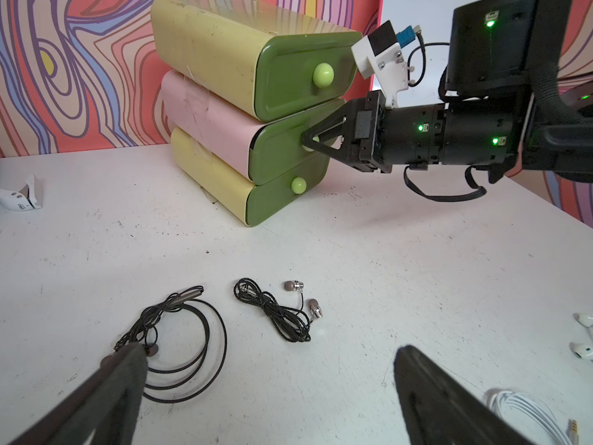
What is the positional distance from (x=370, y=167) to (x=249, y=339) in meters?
0.22

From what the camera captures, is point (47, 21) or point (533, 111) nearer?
point (533, 111)

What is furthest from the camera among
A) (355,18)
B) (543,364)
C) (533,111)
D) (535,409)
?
(355,18)

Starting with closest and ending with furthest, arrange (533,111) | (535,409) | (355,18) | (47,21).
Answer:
(533,111), (535,409), (47,21), (355,18)

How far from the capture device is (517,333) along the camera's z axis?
1.064 ft

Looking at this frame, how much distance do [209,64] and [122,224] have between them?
0.23 meters

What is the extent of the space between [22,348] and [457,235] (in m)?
0.57

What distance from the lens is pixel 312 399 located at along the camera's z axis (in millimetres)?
234

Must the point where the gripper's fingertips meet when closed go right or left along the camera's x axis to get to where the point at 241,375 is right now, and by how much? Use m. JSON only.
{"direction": "left", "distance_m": 0.045}

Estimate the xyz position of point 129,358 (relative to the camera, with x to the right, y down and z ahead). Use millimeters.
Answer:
(-58, 44, 82)

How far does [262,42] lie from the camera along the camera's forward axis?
0.22 m

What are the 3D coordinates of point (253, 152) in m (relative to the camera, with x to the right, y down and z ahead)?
(-0.050, -0.074, 0.277)

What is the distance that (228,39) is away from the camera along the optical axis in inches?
9.17

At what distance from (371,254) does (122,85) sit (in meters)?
0.52

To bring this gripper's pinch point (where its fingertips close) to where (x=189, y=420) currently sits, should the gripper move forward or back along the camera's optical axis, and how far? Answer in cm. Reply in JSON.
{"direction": "forward", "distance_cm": 10.9}

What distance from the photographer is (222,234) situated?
0.35m

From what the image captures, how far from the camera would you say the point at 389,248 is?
1.278ft

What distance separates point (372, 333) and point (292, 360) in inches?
3.83

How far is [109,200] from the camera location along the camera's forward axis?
35.8cm

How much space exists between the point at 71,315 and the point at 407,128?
38.9cm

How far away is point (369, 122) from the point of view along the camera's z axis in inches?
10.49

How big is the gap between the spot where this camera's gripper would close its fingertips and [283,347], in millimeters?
180

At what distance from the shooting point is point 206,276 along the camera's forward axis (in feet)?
0.98

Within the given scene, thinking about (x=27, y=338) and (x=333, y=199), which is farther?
(x=333, y=199)

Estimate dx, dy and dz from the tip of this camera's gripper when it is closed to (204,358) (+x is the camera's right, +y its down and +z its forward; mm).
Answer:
(-83, 75, 143)

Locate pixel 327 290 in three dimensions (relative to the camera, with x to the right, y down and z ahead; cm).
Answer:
(3.8, 8.0, 31.9)

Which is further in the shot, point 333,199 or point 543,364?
point 333,199
